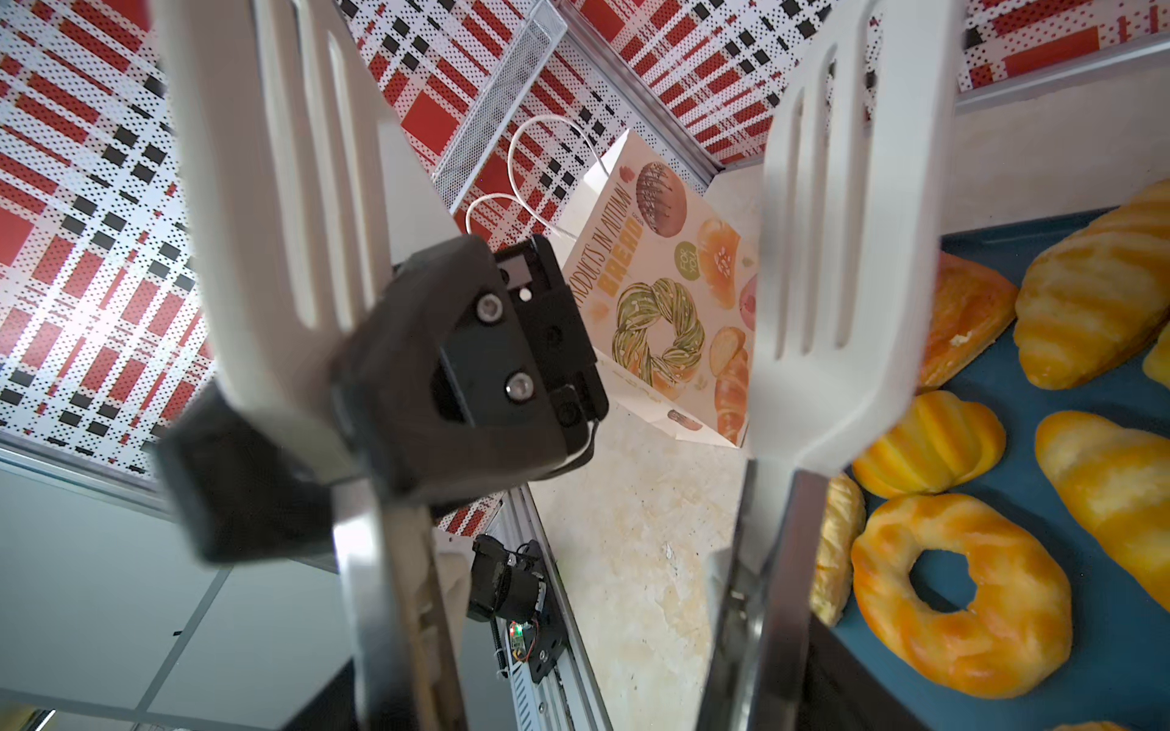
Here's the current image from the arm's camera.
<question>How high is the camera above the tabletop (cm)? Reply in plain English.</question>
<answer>The lens's height over the tabletop is 35.8 cm.</answer>
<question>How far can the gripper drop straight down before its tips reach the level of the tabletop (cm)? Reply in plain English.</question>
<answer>The tool tip's height over the tabletop is 29.5 cm.</answer>
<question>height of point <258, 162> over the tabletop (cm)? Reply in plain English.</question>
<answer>Measured up from the tabletop, point <258, 162> is at 38.0 cm.</answer>
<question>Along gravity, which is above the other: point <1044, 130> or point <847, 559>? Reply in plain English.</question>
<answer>Of point <1044, 130> and point <847, 559>, point <847, 559> is higher.</answer>
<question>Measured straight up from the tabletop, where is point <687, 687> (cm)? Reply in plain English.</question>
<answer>Relative to the tabletop, the height of point <687, 687> is 0.0 cm.</answer>
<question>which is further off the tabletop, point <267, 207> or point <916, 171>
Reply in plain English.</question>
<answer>The one that's higher is point <267, 207>.</answer>
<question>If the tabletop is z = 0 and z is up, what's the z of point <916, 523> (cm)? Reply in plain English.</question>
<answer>Relative to the tabletop, the height of point <916, 523> is 3.3 cm.</answer>
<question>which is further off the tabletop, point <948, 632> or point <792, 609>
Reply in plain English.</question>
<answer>Of point <948, 632> and point <792, 609>, point <792, 609> is higher.</answer>
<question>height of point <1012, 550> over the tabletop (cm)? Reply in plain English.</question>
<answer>Point <1012, 550> is 3.3 cm above the tabletop.</answer>
